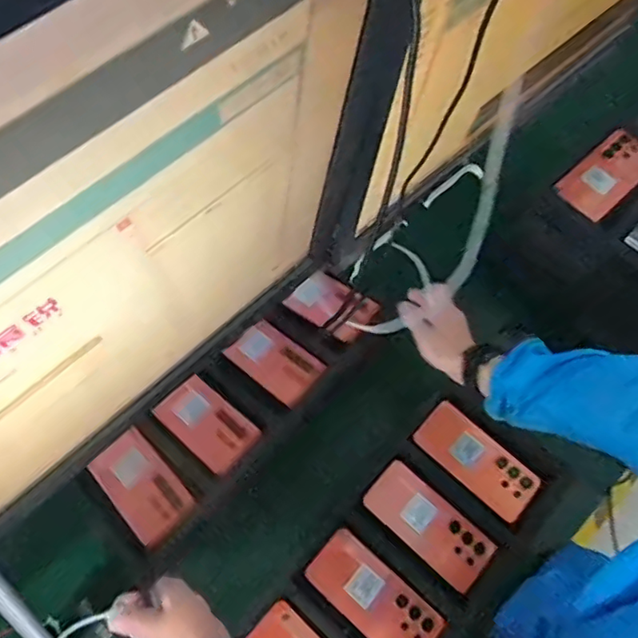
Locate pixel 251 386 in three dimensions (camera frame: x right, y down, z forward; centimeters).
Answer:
(-9.2, 9.2, 76.2)

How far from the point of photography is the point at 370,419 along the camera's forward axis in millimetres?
768

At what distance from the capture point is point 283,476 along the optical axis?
735mm

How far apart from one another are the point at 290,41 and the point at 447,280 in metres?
0.572

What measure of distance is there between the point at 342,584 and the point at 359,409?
220 mm

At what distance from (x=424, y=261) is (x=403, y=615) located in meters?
0.436

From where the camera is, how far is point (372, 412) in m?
0.771

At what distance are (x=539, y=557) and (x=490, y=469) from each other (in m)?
0.117

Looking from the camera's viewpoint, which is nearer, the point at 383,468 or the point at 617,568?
the point at 617,568

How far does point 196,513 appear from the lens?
0.696 m

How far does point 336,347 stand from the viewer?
78.2 cm

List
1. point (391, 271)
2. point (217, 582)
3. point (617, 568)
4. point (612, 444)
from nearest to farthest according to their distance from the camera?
point (617, 568) < point (612, 444) < point (217, 582) < point (391, 271)

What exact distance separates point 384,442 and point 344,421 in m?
0.061

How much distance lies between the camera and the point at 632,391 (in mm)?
457

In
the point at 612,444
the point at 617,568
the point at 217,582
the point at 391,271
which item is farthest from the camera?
the point at 391,271

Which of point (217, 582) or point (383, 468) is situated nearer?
point (217, 582)

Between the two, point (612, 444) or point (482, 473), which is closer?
point (612, 444)

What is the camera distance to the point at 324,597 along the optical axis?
68.7cm

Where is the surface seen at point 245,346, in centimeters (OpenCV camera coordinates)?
(-10.4, 3.9, 79.2)

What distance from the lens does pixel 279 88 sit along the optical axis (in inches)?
7.42

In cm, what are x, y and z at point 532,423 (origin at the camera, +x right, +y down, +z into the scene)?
(21.4, 10.4, 56.1)

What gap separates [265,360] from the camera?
0.782m

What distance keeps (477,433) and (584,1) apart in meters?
0.595
